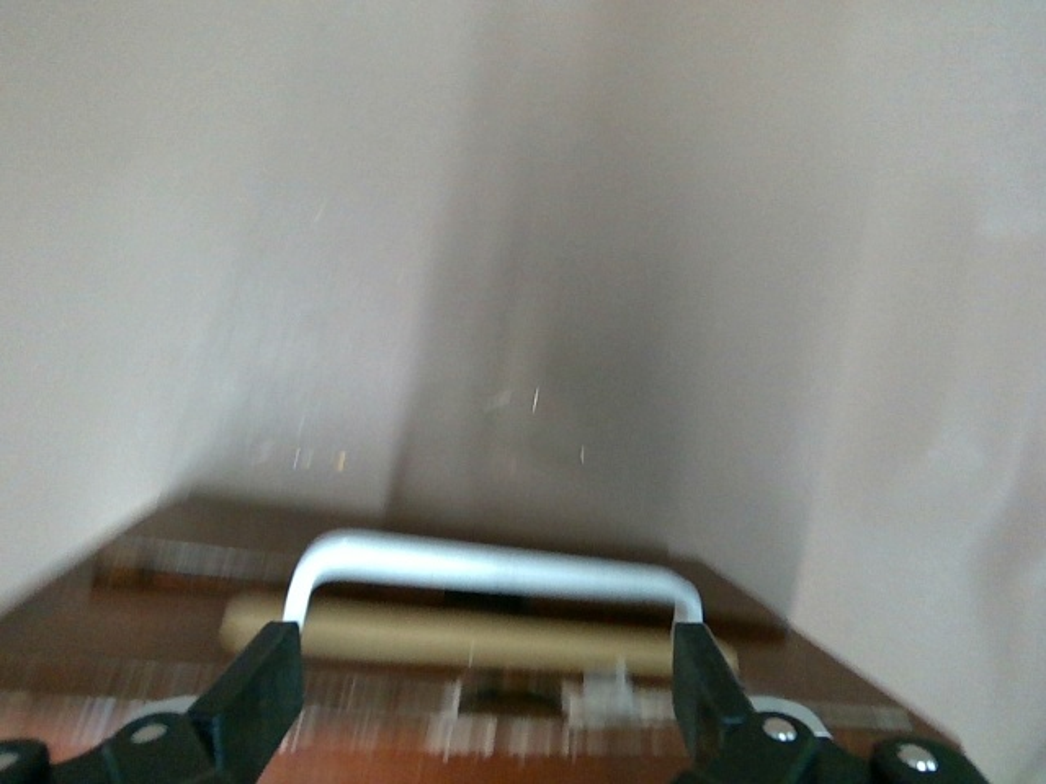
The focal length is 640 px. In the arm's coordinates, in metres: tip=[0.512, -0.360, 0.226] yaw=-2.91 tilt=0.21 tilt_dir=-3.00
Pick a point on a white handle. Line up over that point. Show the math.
White handle: pixel (491, 567)
Where the gripper would land: (431, 462)
Offset right in the picture ≈ 0.013 m
Offset up in the picture ≈ -0.010 m
Picture right, in the arm's axes = (cos(yaw), sin(yaw)) = (cos(-2.91), sin(-2.91)) = (-0.973, -0.230)
Picture up, in the arm's axes = (-sin(yaw), cos(yaw)) = (0.230, -0.973)
Move = offset right * picture right + offset up * picture up = 0.013 * (-0.973, -0.230) + (-0.010) * (0.230, -0.973) = (-0.015, 0.007) m
Goal = tip + move = (0.512, -0.360) + (-0.015, 0.007) = (0.497, -0.353) m
Distance to move = sqrt((-0.015)^2 + 0.007^2) = 0.017 m
Lined up before the move (within 0.02 m)? 0.017 < 0.02, so yes
